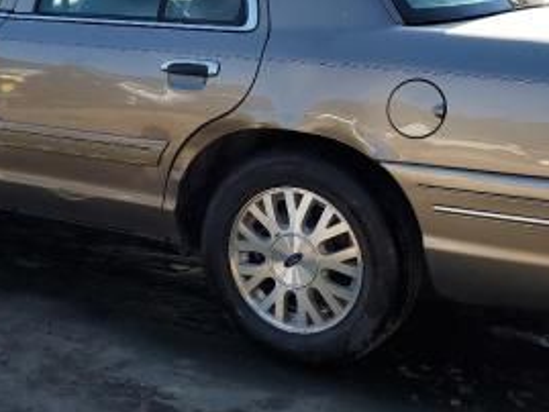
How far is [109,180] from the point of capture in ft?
13.9

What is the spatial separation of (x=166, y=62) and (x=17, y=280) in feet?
4.35

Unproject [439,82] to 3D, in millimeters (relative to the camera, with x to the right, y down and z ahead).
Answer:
(509, -381, 3545)

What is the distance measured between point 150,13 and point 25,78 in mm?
557

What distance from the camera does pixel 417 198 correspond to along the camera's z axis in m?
3.65

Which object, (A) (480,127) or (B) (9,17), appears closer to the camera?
(A) (480,127)

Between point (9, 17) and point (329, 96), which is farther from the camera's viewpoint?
point (9, 17)

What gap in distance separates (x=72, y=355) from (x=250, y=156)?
93 centimetres

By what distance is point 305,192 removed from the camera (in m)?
3.84

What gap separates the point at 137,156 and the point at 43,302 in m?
0.81

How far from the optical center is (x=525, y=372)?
13.3ft

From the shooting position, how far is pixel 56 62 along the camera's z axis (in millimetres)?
4219

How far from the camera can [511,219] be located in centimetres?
351

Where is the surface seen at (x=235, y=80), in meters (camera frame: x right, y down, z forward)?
(-0.13, -0.43, 3.87)

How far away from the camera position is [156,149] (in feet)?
13.4

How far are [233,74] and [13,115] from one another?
99 centimetres

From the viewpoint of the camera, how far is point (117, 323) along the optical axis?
435 cm

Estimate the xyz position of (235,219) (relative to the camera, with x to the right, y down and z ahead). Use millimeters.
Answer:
(-135, 45, 3994)

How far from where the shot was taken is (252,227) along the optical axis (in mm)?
3991

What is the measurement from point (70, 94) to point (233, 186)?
0.74m
